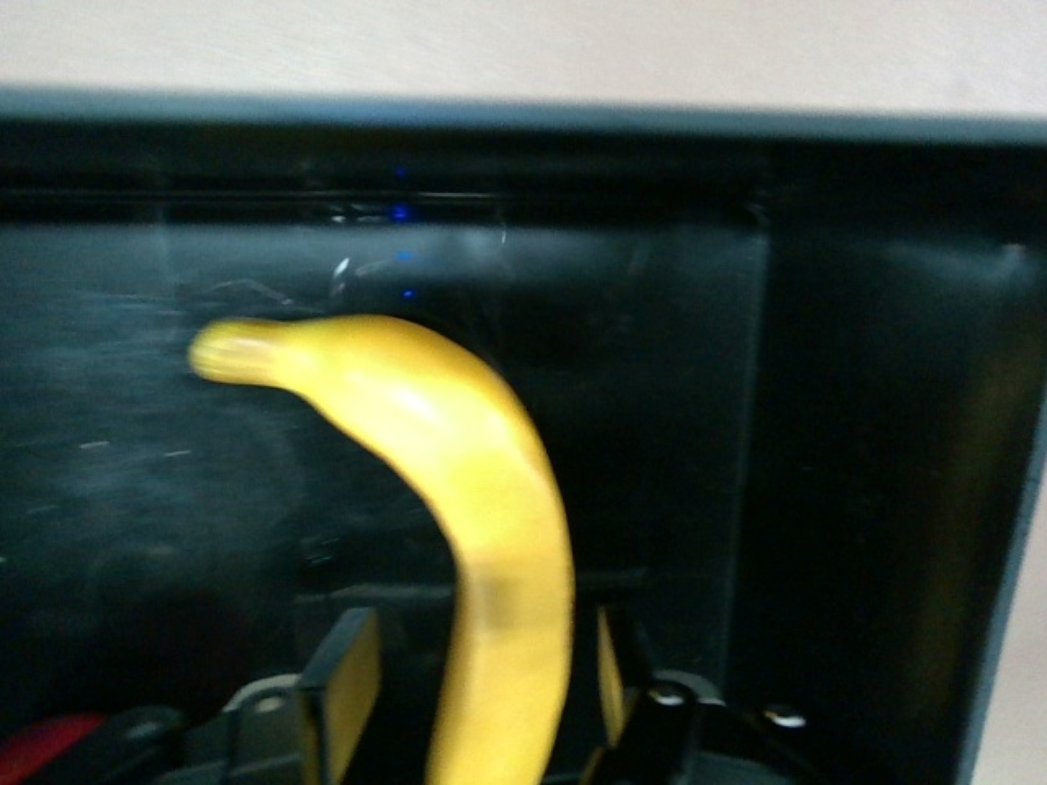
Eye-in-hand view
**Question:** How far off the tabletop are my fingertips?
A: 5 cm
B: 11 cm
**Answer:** A: 5 cm

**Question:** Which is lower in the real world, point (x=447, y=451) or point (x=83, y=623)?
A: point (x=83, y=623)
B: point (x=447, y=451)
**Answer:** A: point (x=83, y=623)

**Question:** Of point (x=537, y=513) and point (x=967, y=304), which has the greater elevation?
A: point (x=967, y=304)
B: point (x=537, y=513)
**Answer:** A: point (x=967, y=304)

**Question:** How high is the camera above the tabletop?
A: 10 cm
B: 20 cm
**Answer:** B: 20 cm

